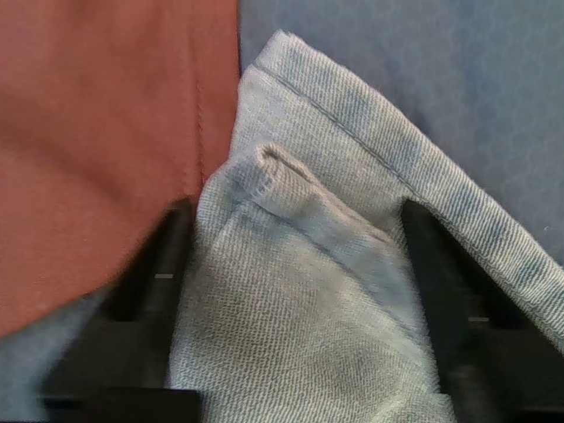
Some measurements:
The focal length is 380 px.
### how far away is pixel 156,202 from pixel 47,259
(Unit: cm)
Roughly 4.0 cm

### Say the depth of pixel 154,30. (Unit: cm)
Roughly 12.9 cm

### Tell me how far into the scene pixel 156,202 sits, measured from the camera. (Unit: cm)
Roughly 12.7 cm

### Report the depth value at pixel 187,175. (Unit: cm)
Roughly 12.7 cm

